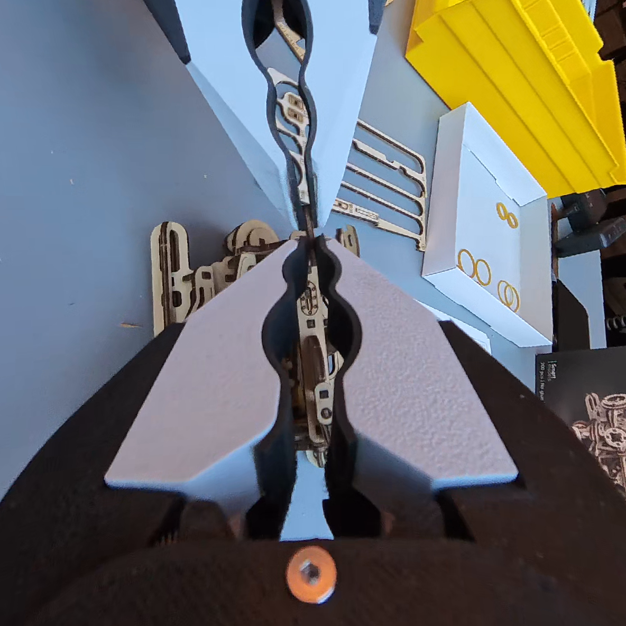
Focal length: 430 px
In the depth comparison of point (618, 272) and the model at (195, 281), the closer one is the model at (195, 281).
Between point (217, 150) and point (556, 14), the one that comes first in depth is point (217, 150).
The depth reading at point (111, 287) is 19.4 centimeters.
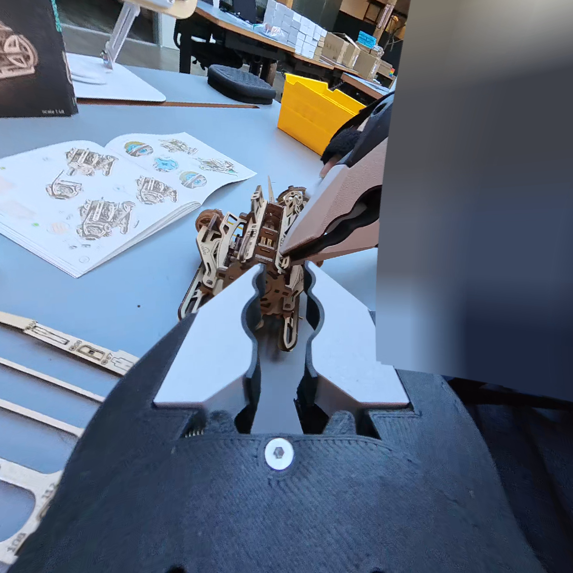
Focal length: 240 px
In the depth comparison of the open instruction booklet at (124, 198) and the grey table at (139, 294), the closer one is the grey table.
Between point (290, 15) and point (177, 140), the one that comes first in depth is point (177, 140).
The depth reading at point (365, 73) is 486.2 centimeters.
